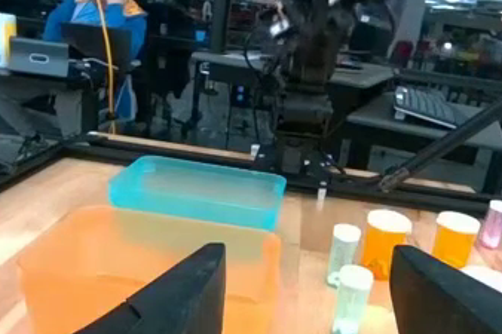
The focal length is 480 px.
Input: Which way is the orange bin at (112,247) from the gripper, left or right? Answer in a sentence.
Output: With the gripper as reference, the orange bin at (112,247) sits to the left.
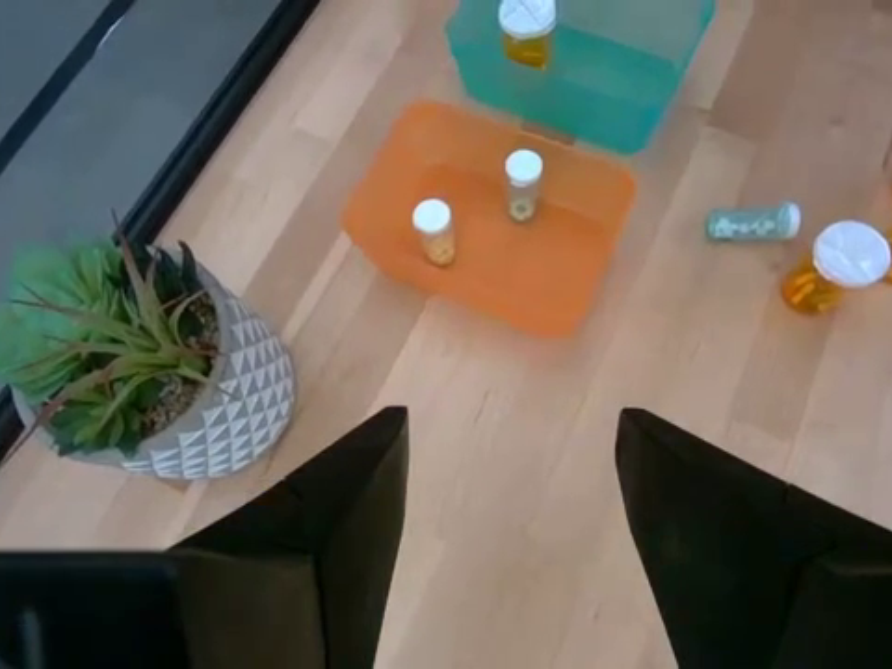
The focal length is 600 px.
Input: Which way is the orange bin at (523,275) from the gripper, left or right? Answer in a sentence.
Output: With the gripper as reference, the orange bin at (523,275) sits to the right.
